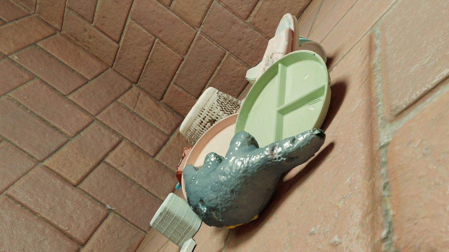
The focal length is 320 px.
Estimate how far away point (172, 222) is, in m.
0.82
